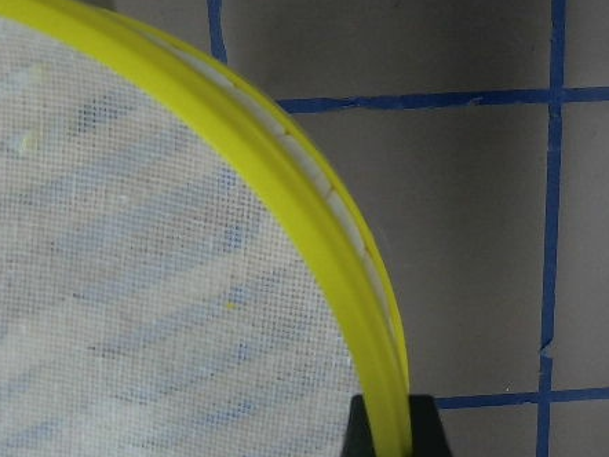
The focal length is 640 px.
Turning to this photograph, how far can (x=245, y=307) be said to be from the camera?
0.162m

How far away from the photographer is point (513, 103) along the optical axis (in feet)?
1.476

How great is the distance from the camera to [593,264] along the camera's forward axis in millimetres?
479

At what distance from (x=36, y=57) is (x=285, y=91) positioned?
308 mm

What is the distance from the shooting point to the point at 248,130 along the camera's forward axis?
0.414 feet

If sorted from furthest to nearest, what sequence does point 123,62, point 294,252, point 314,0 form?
point 314,0 → point 294,252 → point 123,62

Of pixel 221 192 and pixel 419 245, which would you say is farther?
pixel 419 245

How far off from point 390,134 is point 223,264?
1.040ft

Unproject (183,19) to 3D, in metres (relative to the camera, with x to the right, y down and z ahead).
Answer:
(-0.082, -0.143, 0.439)

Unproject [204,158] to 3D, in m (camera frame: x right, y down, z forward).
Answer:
(-0.024, -0.017, 0.153)

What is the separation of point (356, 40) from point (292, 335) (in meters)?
0.324

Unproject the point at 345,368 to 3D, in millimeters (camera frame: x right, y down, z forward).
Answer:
(10, 34, 157)

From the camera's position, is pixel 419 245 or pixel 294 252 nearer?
pixel 294 252

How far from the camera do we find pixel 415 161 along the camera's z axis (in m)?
0.461

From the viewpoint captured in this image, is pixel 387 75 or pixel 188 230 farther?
pixel 387 75

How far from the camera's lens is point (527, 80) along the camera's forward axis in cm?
44.5

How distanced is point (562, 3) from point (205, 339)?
383 mm

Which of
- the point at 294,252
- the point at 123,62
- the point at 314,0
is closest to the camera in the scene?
the point at 123,62

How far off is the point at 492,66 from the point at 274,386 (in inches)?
13.72

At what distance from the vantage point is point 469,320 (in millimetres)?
491

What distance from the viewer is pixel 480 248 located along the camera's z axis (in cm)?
47.7

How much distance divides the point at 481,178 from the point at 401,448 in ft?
1.182

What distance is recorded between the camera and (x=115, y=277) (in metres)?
0.166
